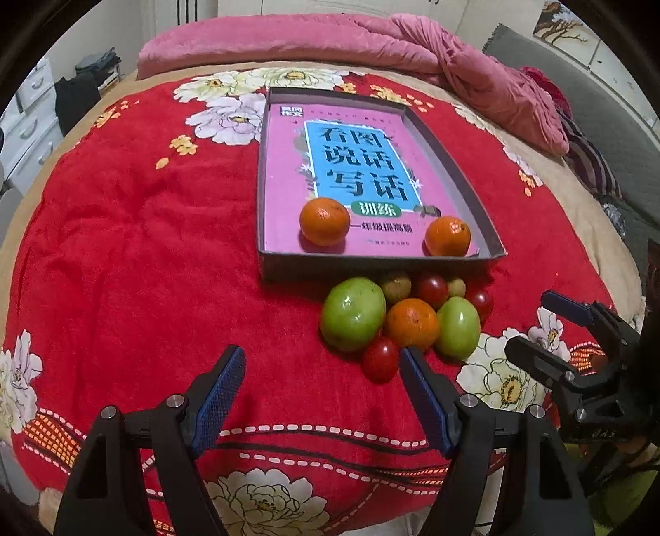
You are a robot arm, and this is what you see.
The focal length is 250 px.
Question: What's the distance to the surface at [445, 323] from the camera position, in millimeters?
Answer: Depth: 179 millimeters.

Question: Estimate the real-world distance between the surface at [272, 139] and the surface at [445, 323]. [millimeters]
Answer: Best guess: 269 millimeters.

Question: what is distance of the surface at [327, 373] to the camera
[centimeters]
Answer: Roughly 16.3 centimeters.

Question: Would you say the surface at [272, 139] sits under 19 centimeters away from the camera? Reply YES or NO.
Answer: NO

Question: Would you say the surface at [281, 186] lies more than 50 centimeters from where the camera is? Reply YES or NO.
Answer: NO

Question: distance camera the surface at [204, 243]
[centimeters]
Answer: 18.8 centimeters.

